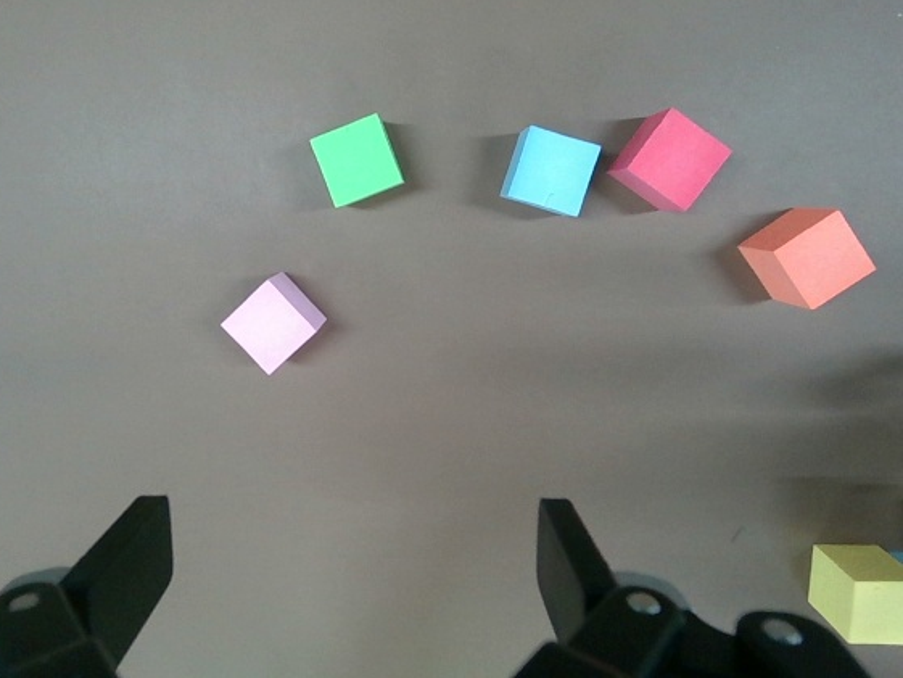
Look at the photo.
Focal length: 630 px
Input: To centre the pink cube near (x=276, y=322) in the photo, should the pink cube near (x=276, y=322) be slid right or left, as seen from the camera?
Output: right
Input: If you slide a card upward over the picture from the bottom, which of the green block near (x=353, y=153) or the pink cube near (x=276, y=322) disappears sooner?
Output: the pink cube
